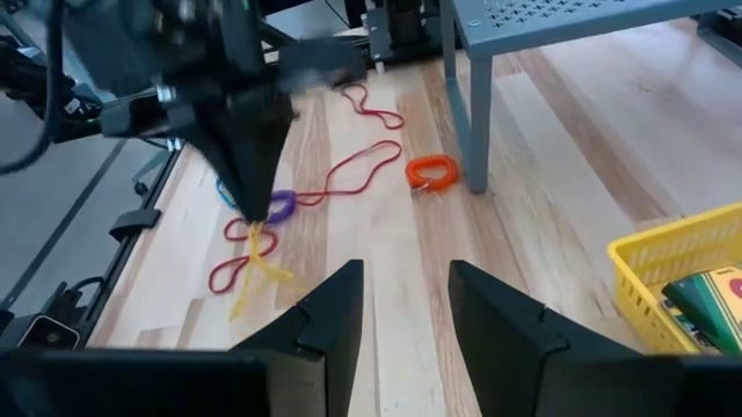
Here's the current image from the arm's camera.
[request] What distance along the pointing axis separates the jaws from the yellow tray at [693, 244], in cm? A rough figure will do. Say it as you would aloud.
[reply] thirteen centimetres
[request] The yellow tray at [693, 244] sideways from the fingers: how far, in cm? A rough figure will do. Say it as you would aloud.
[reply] right twenty centimetres
